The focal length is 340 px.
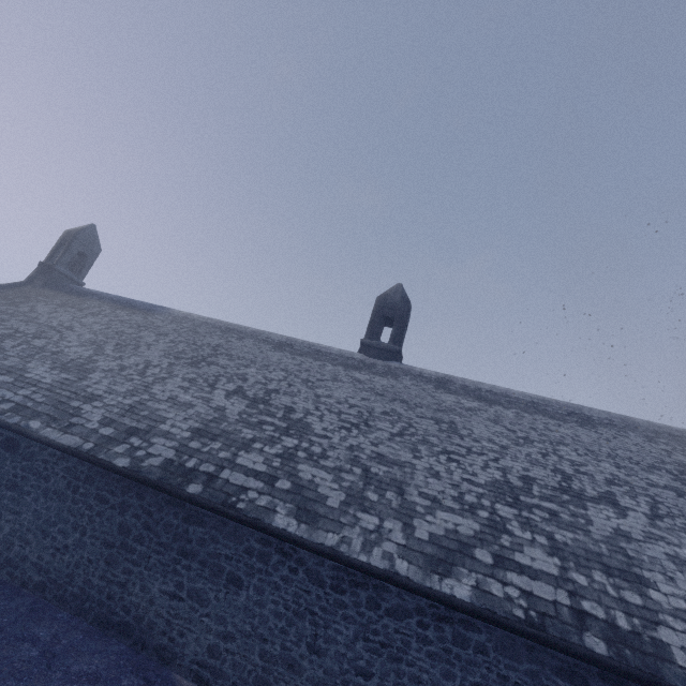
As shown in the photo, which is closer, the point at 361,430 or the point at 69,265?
the point at 361,430

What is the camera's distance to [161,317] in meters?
16.8

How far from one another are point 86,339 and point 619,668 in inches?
689

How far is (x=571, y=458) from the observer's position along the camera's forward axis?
1024cm

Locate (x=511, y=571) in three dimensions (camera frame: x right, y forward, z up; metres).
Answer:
(3.28, 6.66, -4.44)

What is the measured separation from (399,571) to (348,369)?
8.52m

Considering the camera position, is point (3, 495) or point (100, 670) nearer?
point (100, 670)

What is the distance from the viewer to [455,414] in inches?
470

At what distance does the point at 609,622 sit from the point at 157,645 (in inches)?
329

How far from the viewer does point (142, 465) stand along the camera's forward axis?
8078 millimetres

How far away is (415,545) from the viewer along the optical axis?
6965 millimetres

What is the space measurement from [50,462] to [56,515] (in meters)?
1.29

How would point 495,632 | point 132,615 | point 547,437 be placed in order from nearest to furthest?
1. point 495,632
2. point 132,615
3. point 547,437

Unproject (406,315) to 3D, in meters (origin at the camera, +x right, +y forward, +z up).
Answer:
(2.90, 15.62, 1.24)

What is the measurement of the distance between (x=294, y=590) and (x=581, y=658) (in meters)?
4.93

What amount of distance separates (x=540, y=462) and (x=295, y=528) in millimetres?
7285

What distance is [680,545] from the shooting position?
7637mm

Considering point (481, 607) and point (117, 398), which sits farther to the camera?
point (117, 398)

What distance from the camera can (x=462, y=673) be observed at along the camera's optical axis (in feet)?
19.1

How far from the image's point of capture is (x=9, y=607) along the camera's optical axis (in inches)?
266

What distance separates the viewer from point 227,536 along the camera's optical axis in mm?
7211

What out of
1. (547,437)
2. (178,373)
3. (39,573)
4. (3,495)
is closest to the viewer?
(39,573)

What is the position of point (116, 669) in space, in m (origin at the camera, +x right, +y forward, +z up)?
(-4.03, 6.10, -5.81)
